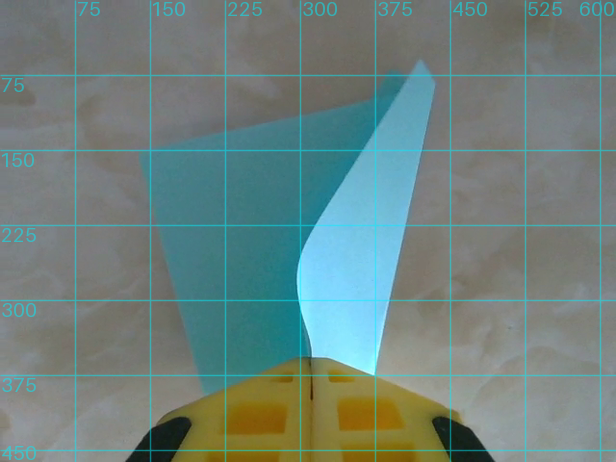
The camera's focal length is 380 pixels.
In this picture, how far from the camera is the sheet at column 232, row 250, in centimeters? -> 11.3
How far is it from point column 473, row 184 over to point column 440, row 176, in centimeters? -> 1.1
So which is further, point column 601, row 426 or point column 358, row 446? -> point column 601, row 426
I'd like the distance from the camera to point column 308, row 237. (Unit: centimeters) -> 11.3
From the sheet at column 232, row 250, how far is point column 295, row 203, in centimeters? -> 2.4
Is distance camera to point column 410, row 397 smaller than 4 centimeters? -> no
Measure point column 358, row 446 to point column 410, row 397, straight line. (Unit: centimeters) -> 1.7
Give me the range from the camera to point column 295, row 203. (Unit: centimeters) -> 11.2
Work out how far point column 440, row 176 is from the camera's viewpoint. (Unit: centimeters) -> 11.5
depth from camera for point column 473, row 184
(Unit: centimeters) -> 11.5
